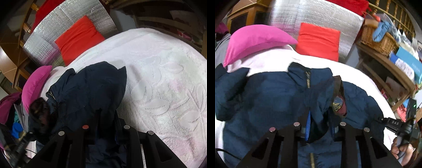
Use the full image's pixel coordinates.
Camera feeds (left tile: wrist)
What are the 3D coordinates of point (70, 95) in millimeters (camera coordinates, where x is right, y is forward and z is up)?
(-102, 222, -13)

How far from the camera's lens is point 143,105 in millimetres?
139

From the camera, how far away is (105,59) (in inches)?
11.28

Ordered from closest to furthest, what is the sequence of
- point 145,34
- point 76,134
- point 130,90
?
point 76,134, point 130,90, point 145,34

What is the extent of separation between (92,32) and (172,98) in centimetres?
65.8

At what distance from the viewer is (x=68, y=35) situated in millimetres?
534

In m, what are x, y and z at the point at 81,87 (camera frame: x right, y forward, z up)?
(-0.065, 0.211, 0.009)

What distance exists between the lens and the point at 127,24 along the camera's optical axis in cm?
61.3

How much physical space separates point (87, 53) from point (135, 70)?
36.3cm

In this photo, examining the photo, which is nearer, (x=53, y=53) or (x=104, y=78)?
(x=104, y=78)

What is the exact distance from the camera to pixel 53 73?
1.582 feet

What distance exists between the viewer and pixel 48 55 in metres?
0.678

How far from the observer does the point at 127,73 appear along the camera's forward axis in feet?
0.648

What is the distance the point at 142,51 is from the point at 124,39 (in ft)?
0.526

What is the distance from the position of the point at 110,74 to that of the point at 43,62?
3.230ft

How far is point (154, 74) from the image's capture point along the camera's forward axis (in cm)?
15.6

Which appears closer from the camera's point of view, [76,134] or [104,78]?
[76,134]
